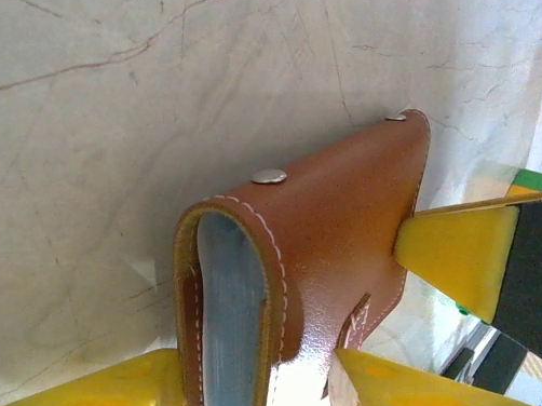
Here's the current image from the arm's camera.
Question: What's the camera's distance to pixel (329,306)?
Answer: 11 centimetres

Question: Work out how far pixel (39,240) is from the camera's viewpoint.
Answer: 7 centimetres

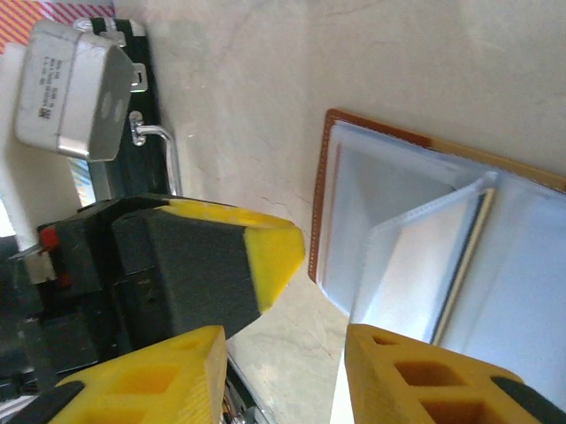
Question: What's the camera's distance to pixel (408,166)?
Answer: 14 centimetres

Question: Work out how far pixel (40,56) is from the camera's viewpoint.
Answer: 12 centimetres

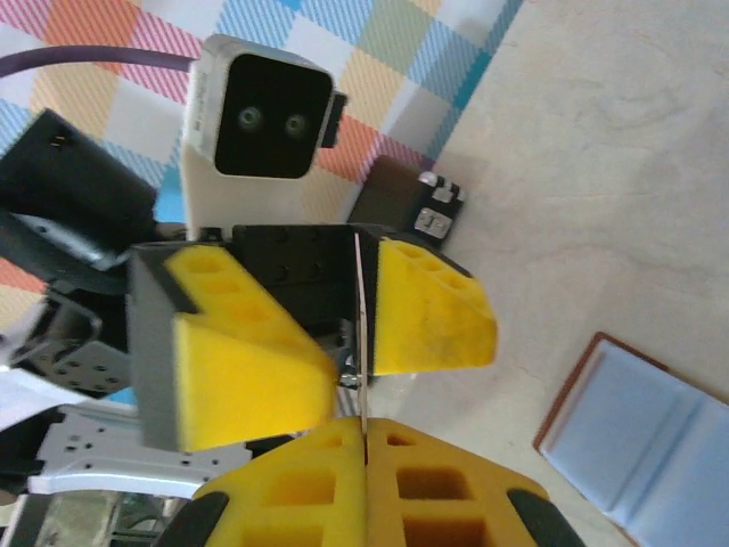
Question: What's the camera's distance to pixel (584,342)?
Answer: 34 centimetres

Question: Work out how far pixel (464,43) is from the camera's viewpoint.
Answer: 66 centimetres

